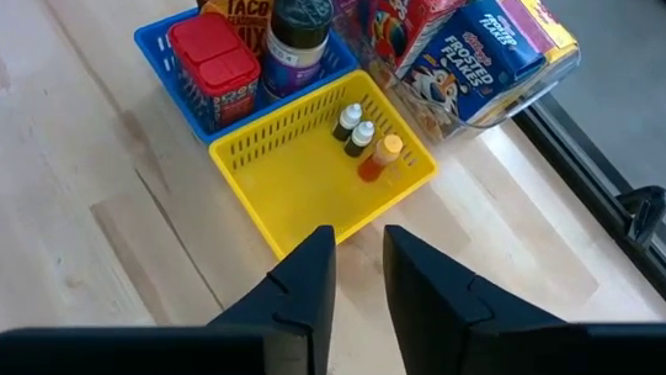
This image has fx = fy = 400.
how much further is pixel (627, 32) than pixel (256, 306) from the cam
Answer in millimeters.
1927
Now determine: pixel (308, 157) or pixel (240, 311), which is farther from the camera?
pixel (308, 157)
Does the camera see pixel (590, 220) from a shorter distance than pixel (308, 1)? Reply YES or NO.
NO
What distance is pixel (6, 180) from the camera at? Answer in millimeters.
304
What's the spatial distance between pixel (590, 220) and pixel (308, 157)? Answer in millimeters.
303
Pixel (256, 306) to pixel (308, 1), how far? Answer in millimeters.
271
